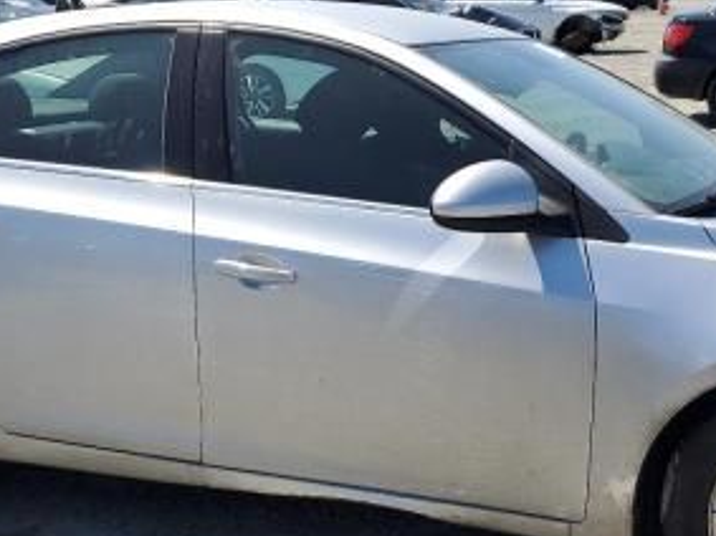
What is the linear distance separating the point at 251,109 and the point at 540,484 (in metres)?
1.33

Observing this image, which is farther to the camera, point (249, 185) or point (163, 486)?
point (163, 486)

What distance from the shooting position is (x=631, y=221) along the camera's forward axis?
3162mm

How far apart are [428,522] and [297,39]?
1515 millimetres

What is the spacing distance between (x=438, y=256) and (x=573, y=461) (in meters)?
0.62

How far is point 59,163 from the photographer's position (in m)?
3.84

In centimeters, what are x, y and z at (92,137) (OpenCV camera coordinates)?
(-77, -38, 383)

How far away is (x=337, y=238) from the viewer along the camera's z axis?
133 inches

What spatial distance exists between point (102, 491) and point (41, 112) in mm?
1273

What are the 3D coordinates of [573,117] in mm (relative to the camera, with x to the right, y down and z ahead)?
(606, -424, 3597)

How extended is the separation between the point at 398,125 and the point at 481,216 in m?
0.51

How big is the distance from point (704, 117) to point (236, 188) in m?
10.4

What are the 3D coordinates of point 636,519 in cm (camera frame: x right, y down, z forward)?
(70, 63, 318)

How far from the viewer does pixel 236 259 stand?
3.46 m

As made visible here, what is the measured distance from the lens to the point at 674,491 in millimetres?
3088

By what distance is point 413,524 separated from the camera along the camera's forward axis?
396 cm

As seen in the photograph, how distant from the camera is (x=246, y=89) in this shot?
3682mm

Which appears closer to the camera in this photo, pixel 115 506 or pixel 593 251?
pixel 593 251

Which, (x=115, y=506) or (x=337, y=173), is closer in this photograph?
(x=337, y=173)

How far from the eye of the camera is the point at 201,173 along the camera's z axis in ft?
11.9

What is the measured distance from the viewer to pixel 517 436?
3.21 meters
